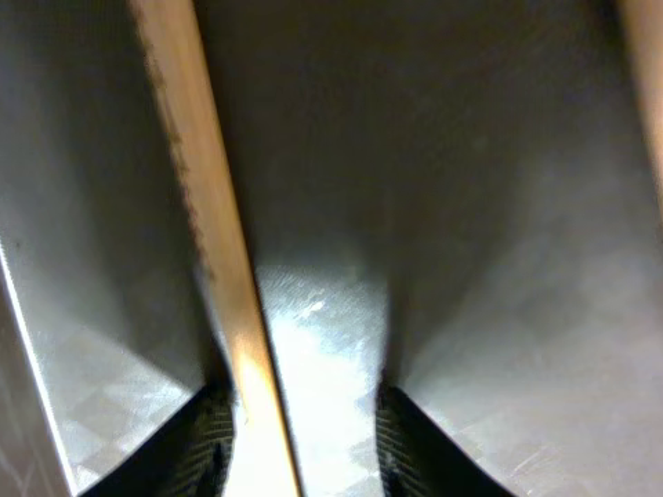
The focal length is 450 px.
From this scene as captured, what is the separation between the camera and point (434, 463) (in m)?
0.064

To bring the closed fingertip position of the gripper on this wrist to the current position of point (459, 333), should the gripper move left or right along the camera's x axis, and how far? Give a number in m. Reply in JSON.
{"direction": "right", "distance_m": 0.031}

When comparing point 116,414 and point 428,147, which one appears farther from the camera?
point 116,414

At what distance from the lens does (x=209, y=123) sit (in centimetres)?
6.3

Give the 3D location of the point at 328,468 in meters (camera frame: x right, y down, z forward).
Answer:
(-0.001, 0.052, 0.107)

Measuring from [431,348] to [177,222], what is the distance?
0.174 ft

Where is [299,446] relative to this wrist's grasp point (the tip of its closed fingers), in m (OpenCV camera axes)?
(0.000, 0.011, 0.007)

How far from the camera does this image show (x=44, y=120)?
2.36 inches

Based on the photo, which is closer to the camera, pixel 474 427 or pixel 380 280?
pixel 380 280

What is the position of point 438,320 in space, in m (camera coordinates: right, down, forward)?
(0.020, 0.013, 0.085)

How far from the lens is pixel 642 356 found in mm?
93

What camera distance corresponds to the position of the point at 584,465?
11.2cm

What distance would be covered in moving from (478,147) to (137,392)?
0.079 metres

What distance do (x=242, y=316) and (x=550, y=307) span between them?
0.186ft

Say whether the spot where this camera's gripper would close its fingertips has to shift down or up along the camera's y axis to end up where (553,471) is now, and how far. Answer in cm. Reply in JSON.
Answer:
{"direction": "down", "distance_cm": 2.1}

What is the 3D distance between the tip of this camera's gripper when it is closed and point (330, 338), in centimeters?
2.1

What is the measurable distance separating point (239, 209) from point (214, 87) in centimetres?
1.9

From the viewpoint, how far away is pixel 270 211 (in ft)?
0.232

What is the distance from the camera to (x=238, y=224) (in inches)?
2.82

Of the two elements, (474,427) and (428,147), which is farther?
(474,427)

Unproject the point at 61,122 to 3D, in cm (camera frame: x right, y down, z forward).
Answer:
(-3.8, -1.8, 6.0)

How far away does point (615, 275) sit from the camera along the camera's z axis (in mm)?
82

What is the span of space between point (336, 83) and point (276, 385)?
60mm

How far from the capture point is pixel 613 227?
0.077m

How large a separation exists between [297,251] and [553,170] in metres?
0.042
